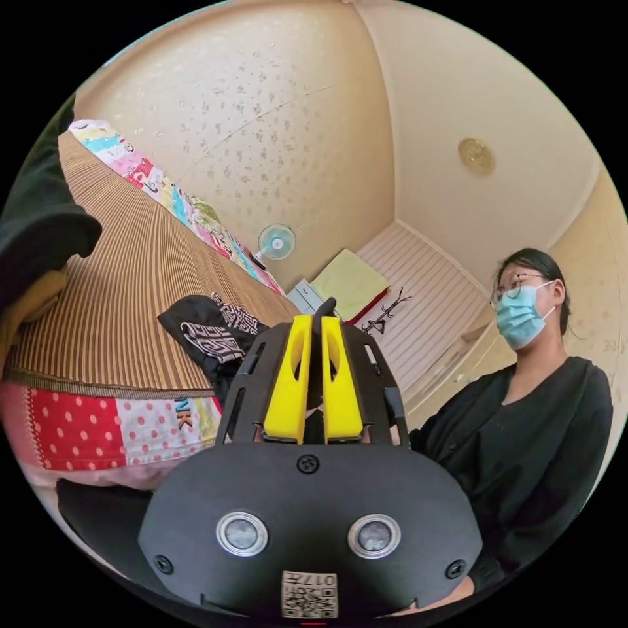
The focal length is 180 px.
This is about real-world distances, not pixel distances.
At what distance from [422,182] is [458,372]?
9.305 ft

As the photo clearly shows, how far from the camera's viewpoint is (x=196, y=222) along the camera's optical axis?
1.079 metres

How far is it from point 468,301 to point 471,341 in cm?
90.2

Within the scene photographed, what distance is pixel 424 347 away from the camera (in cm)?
278.6

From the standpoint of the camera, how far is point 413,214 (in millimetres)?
2931

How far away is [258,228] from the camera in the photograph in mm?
1946

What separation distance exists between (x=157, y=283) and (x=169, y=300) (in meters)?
0.058

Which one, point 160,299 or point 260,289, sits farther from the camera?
point 260,289

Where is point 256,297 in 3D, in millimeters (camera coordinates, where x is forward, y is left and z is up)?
(1034, 345, 132)

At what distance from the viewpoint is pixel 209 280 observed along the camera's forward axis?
0.646 m

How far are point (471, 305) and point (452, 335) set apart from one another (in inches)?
29.27

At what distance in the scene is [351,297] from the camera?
294.2cm

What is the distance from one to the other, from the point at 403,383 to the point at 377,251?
250.2 cm

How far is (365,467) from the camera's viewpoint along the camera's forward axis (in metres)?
0.045

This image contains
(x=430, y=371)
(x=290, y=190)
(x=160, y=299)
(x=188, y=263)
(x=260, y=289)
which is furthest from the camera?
(x=430, y=371)

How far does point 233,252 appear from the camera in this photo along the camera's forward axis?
1363 millimetres

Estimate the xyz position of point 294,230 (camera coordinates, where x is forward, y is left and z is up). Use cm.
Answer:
(227.3, 29.4, 118.5)

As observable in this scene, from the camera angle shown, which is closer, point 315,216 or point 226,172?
point 226,172

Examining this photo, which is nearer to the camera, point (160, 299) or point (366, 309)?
point (160, 299)

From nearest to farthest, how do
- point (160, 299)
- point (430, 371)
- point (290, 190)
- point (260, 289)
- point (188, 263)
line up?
point (160, 299) → point (188, 263) → point (260, 289) → point (290, 190) → point (430, 371)

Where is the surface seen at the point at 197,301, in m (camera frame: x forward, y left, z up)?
(0.411, 0.300, 0.048)

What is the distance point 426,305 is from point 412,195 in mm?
1997

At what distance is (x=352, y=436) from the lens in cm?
6.0
